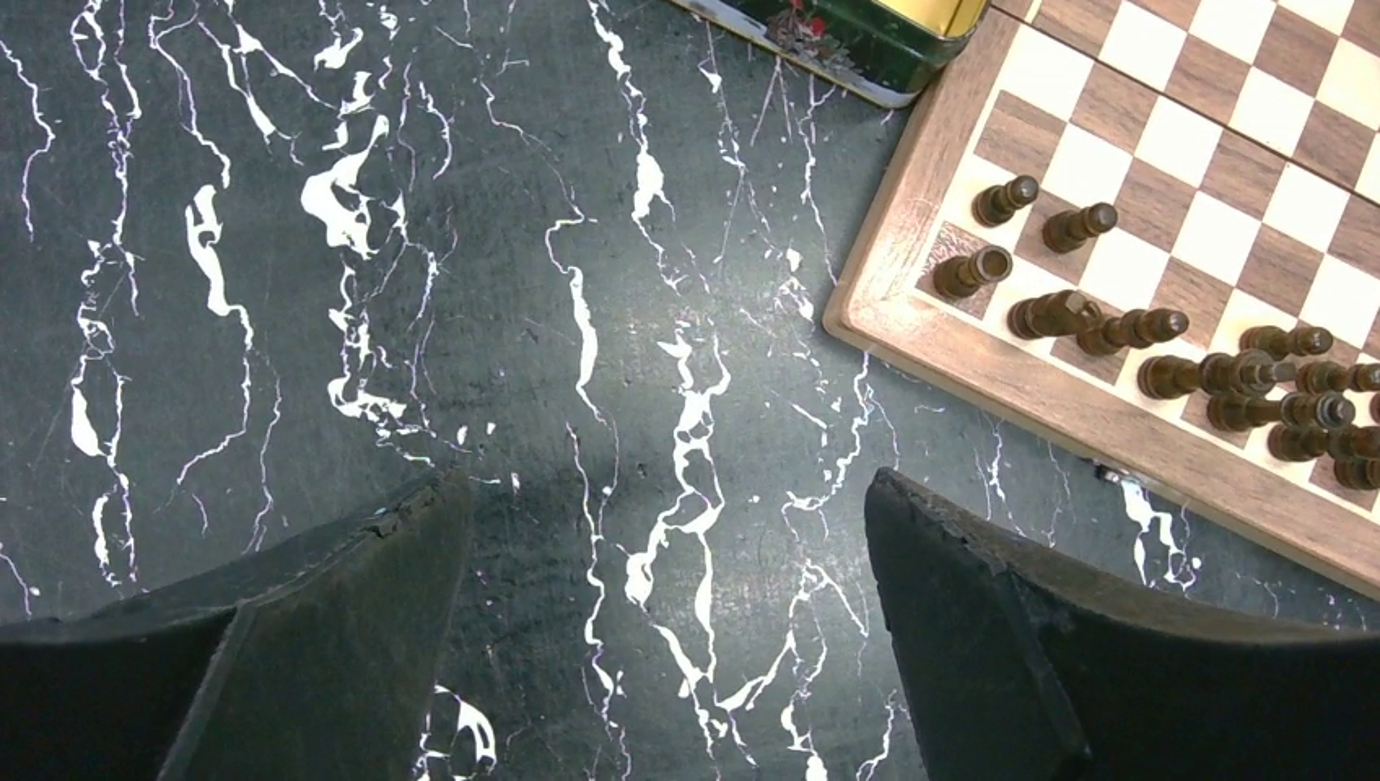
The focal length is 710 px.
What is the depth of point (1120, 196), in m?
0.28
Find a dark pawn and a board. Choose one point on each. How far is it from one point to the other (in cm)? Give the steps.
Dark pawn: at (1003, 199), depth: about 26.1 cm
Board: at (1244, 243), depth: about 28.6 cm
Gap in the image plane: about 11.2 cm
Depth gap = 28.6 - 26.1 = 2.5 cm
Total distance = sqrt(gap in the image plane^2 + depth gap^2) = sqrt(11.2^2 + 2.5^2) = 11.5 cm
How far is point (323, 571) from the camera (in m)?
0.09
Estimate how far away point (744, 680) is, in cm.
29.0
